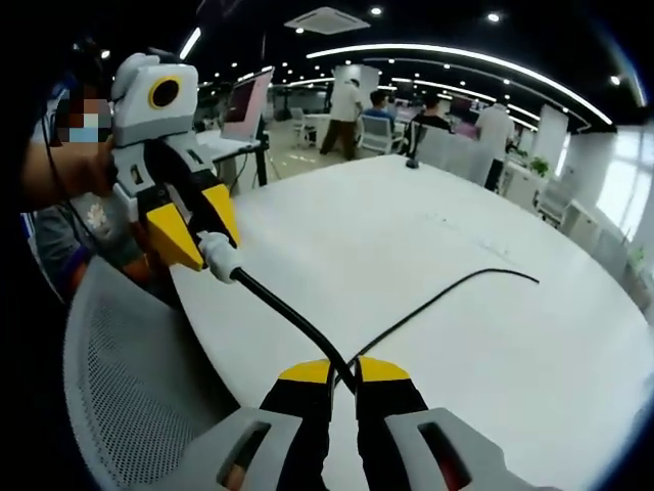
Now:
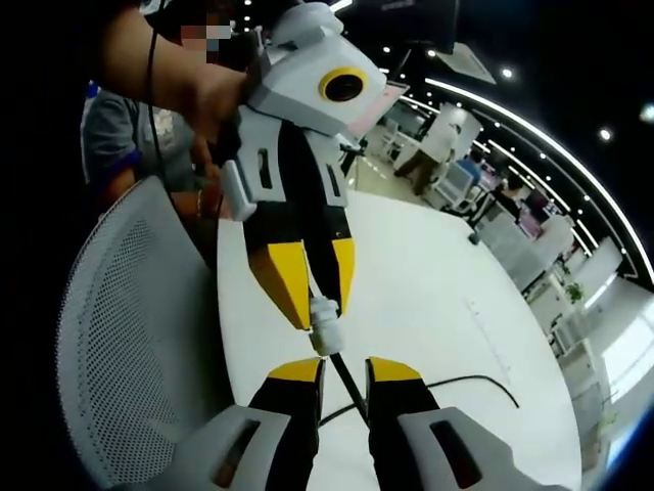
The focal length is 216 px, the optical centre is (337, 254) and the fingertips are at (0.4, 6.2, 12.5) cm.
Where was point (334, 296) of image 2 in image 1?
[220, 230]
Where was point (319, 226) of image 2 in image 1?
[190, 190]
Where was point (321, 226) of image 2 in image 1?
[192, 189]
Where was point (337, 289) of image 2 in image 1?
[222, 226]
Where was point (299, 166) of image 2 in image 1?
[165, 161]
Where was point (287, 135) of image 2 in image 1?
[150, 148]
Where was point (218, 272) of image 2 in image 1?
[183, 306]
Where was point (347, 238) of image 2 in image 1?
[216, 185]
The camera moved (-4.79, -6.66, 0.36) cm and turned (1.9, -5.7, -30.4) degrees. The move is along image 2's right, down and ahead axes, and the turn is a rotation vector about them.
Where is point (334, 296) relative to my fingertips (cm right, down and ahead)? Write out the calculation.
Match in image 1: (220, 230)
Lens distortion: significant, but it mostly cancels in the depth
Without the rotation = (220, 230) rotated by (-1.9, 5.7, 30.4) degrees = (271, 190)
Parallax in y = 190 - 296 = -106 px
Pixels from centre = 190 - 254 = -64 px
Depth = (focal length * move down - pixels from centre * move ahead) / parallax = (216 * (-6.66) - (-64) * 0.36) / (-106) = (-1438.56 - (-23.04)) / (-106) = -1415.52 / (-106) = 13.4 cm
Right of the camera = (x - centre x) * depth / focal length = (334 - 337) * 13.4 / 216 = -0.2 cm
Down from the camera = (y - centre y) * depth / focal length = (296 - 254) * 13.4 / 216 = 2.6 cm
Offset = (right, down, depth) - fingertips = (-0.2, 2.6, 13.4) - (0.4, 6.2, 12.5) = (-0.6, -3.6, 0.9) cm
Would the fingertips close on that exact spot? no
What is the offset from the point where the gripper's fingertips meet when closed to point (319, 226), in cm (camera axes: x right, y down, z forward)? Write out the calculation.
Match in image 1: (190, 190)
Lens distortion: too large to triangulate
Depth by eye ~ 13.8 cm
Right of the camera = (x - centre x) * depth / focal length = (319 - 337) * 13.8 / 216 = -1.2 cm
Down from the camera = (y - centre y) * depth / focal length = (226 - 254) * 13.8 / 216 = -1.8 cm
Offset = (right, down, depth) - fingertips = (-1.2, -1.8, 13.8) - (0.4, 6.2, 12.5) = (-1.6, -8.0, 1.3) cm
Would the fingertips close on that exact spot? no
